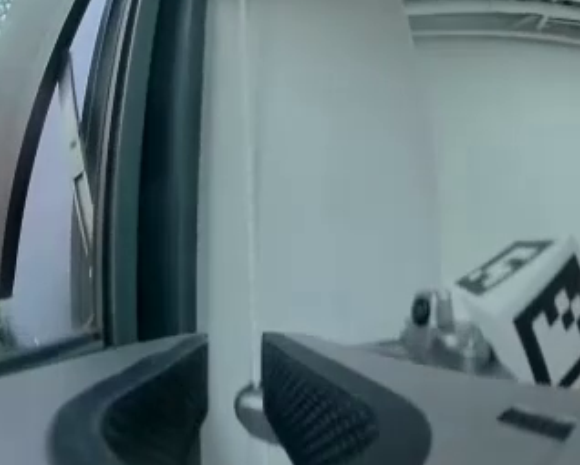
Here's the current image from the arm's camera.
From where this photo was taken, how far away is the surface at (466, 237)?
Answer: around 1558 millimeters
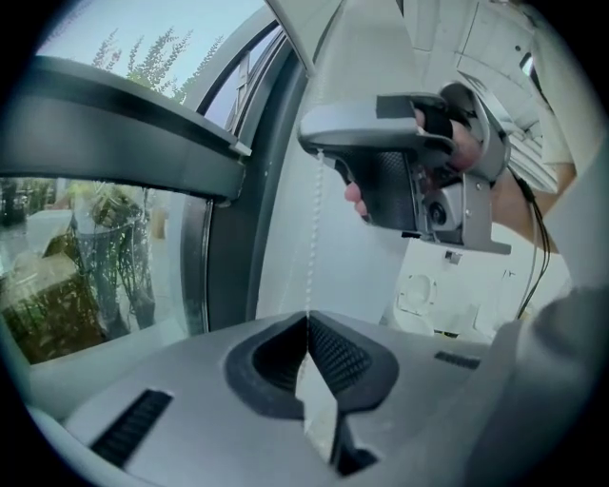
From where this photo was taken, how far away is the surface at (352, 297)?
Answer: around 232 millimeters
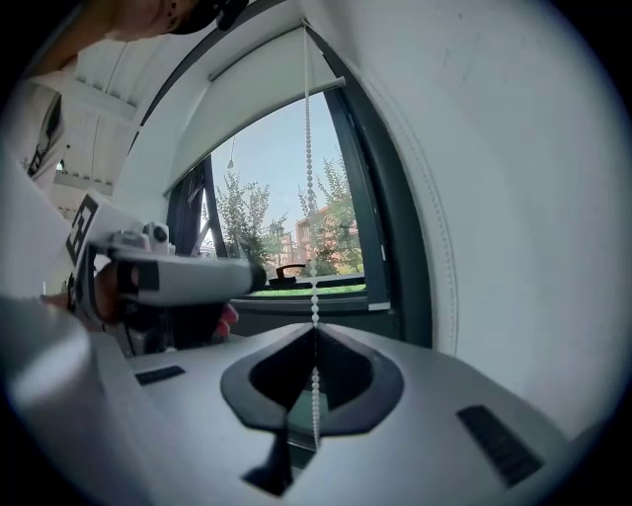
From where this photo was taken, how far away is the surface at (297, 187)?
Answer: around 492 millimeters
